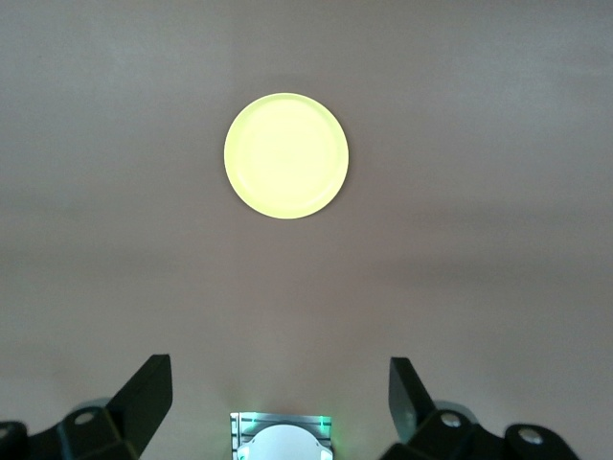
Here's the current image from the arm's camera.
What is the separation between the fingertips and the yellow plate at (285, 152), in metres? Just the number. 0.439
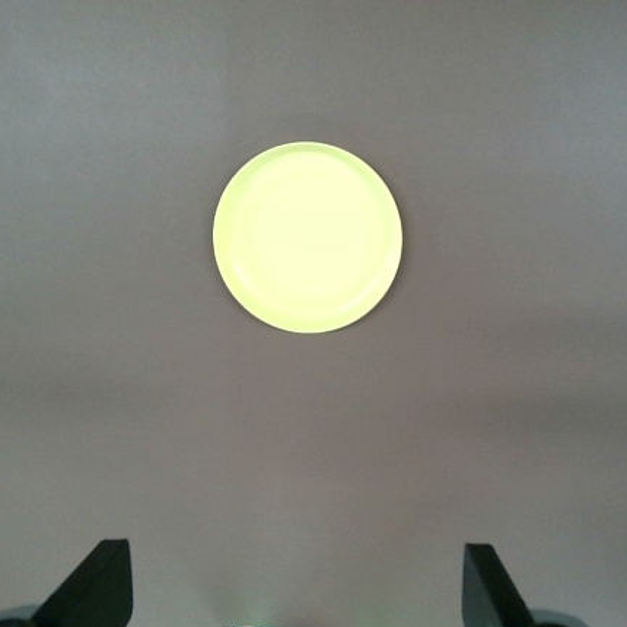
What is the separation between the fingertips and the yellow plate at (305, 219), in metres? Just the number. 0.441
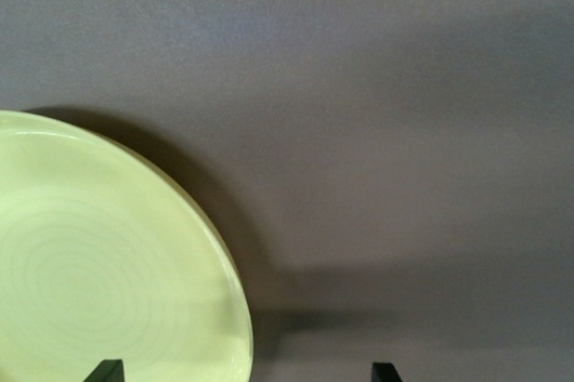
What is the separation between the fingertips and the yellow plate at (74, 257), in metres? Just the number. 0.099
